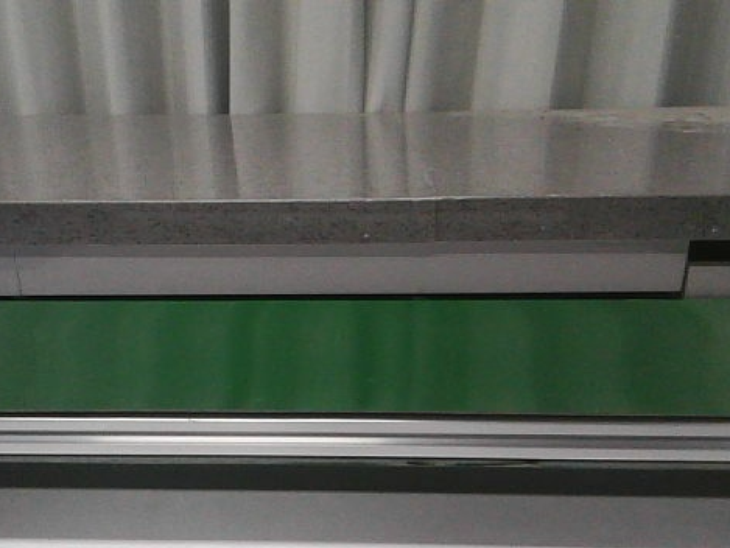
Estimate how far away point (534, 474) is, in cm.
42.8
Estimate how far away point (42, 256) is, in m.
0.692
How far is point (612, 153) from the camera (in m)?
1.246
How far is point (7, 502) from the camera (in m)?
0.414
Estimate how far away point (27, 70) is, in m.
1.232
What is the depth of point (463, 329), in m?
0.439
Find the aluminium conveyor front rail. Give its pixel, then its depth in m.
(251, 438), 0.366 m
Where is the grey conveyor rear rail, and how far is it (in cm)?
(498, 274), 68.0 cm
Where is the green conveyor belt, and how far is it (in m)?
(651, 358), 0.403 m
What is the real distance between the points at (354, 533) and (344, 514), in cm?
1.7
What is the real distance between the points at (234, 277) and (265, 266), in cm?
3.0
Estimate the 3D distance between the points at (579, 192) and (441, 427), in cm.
37.3
